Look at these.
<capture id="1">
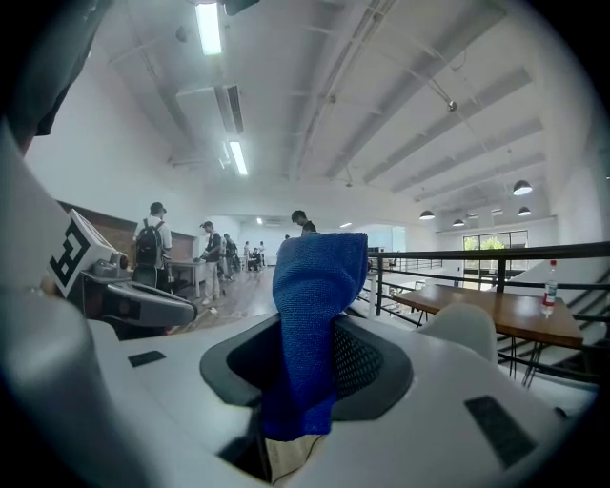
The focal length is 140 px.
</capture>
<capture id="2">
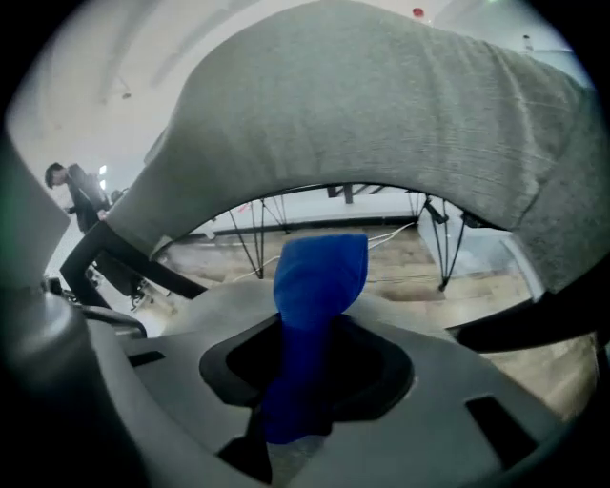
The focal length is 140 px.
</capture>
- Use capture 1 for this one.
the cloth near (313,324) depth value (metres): 0.08
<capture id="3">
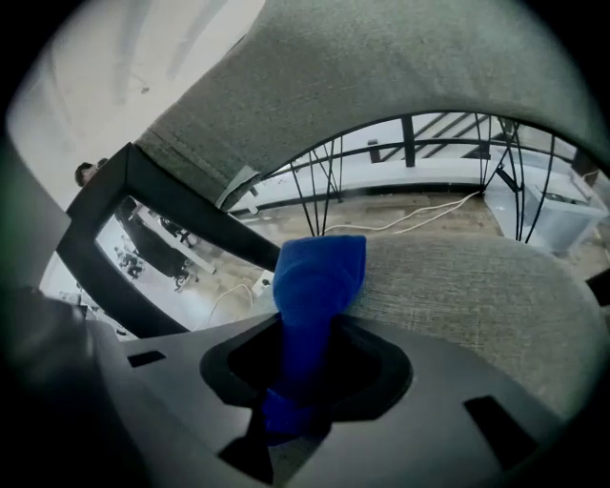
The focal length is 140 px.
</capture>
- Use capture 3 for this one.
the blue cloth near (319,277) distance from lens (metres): 0.09
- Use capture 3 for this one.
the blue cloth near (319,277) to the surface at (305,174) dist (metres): 1.15
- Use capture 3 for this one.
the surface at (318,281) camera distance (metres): 0.09
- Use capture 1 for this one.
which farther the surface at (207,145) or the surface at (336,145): surface at (336,145)
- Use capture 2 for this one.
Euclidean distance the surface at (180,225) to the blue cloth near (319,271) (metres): 0.24
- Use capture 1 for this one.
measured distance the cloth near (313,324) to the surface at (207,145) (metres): 3.60
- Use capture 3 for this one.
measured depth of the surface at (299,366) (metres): 0.08
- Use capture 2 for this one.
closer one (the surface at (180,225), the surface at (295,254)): surface at (295,254)
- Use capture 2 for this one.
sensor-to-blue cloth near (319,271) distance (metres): 0.10
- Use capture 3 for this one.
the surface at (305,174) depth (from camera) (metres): 1.09
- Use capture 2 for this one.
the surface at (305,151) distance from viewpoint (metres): 0.15
